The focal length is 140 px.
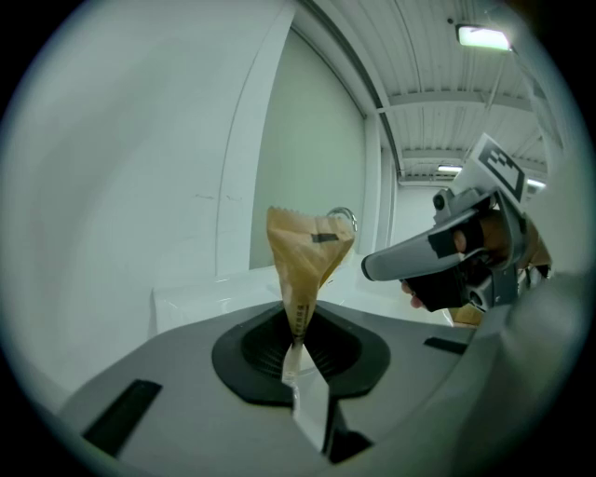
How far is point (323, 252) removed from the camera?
0.076 m

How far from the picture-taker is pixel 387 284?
58.7 centimetres

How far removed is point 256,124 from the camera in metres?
0.327

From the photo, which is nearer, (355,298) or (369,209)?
(355,298)

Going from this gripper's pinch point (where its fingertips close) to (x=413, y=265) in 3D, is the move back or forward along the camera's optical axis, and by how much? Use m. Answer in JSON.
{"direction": "back", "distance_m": 0.019}

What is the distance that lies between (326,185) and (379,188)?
1.054m

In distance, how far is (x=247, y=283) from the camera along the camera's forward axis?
0.353 meters

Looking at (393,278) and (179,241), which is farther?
(179,241)

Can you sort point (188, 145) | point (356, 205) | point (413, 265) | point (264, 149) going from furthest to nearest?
point (356, 205)
point (264, 149)
point (188, 145)
point (413, 265)

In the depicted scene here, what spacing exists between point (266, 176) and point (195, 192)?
0.346 metres

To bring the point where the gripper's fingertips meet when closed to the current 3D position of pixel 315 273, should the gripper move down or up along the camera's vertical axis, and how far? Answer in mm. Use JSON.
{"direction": "up", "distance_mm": 33}

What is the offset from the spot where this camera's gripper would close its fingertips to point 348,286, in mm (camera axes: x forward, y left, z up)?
(511, -236, -184)

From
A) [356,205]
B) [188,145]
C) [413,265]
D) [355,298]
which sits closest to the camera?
[413,265]

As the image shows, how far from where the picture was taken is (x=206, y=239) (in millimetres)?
289

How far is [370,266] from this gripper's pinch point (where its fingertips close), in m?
0.062

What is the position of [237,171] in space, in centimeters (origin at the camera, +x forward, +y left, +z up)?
(32.1, 14.9, 16.3)

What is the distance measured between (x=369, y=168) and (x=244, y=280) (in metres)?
1.828

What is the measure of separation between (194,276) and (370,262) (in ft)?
1.135

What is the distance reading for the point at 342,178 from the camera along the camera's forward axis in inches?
41.96

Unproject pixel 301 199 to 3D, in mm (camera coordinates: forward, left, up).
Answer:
(731, -22, 194)

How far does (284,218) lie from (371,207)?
1.742 meters

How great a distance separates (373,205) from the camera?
1.519m

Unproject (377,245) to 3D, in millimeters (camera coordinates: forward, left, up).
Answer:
(2294, -1431, -163)

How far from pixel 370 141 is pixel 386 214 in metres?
1.284

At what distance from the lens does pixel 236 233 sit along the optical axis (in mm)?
342

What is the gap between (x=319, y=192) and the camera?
33.53 inches

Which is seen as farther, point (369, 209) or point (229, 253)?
point (369, 209)
